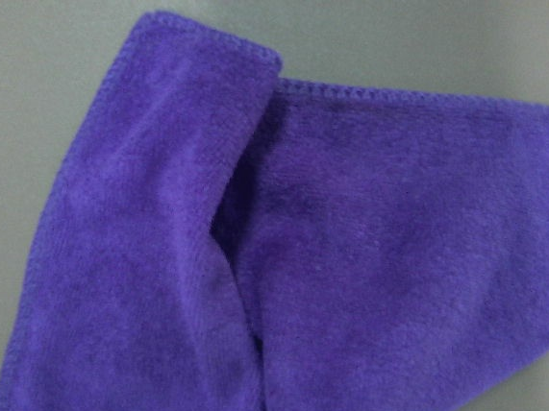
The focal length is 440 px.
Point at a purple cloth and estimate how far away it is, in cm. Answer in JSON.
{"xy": [285, 269], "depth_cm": 15.6}
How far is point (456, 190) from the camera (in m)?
0.15
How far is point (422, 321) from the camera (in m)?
0.15
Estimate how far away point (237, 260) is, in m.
0.16
